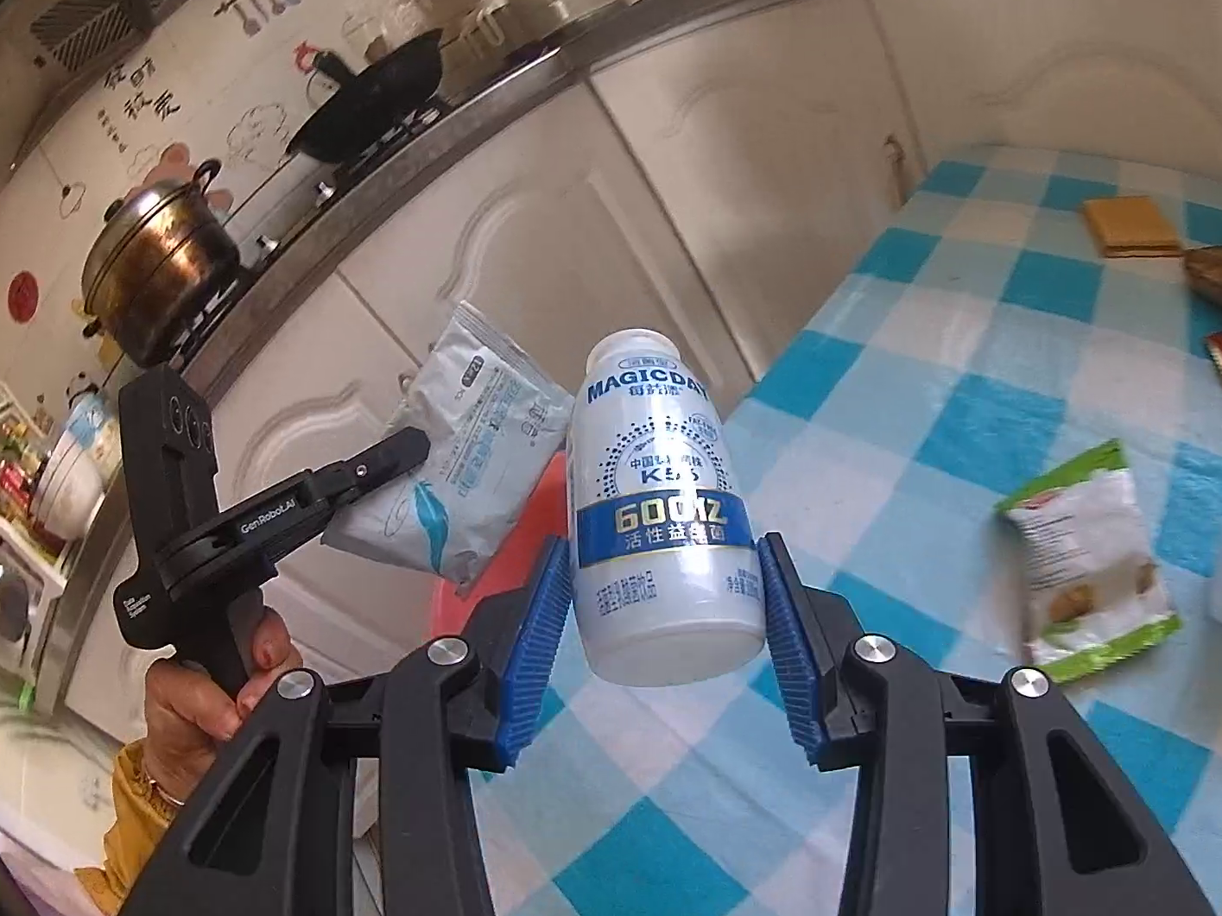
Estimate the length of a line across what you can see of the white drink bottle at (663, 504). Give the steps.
Real span ≈ 3.6 cm
Edge pixels: (569, 516), (738, 496)
Span in pixels = √((738 − 569)² + (516 − 496)²) = 170 px
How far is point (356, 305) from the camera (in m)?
0.525
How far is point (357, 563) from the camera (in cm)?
59.4
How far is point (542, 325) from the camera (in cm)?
69.2
